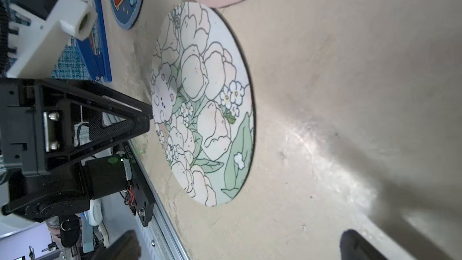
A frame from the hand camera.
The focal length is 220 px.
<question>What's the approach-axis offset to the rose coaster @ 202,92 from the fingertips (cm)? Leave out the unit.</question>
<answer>12.7</answer>
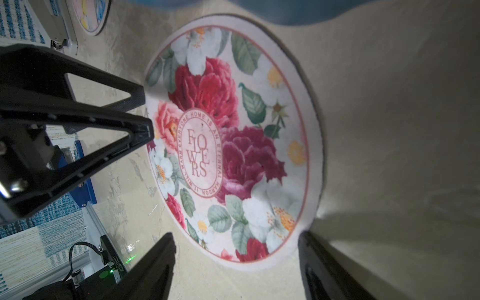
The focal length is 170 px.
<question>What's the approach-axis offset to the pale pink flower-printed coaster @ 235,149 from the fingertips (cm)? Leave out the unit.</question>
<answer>4.3</answer>
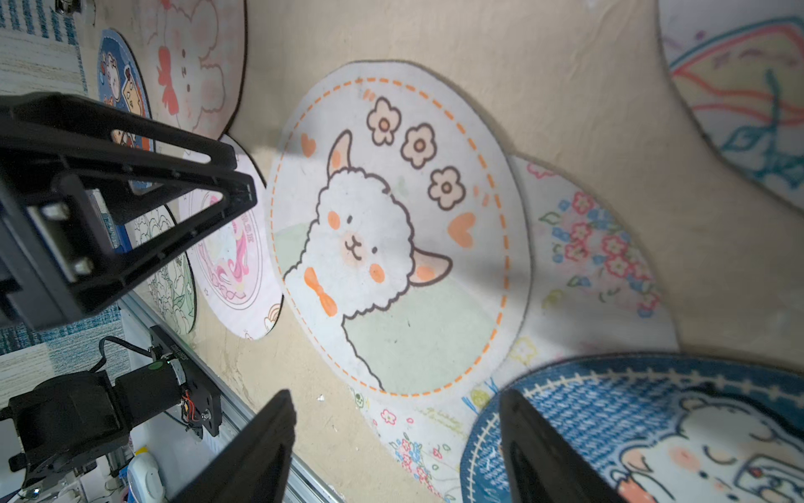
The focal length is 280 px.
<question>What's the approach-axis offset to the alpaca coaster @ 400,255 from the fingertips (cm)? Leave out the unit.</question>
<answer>7.3</answer>
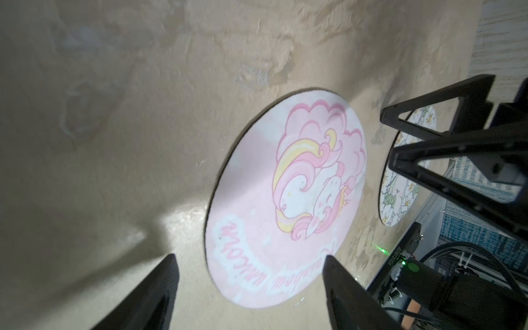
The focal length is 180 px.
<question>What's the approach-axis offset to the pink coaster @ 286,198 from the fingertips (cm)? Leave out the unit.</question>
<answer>5.3</answer>
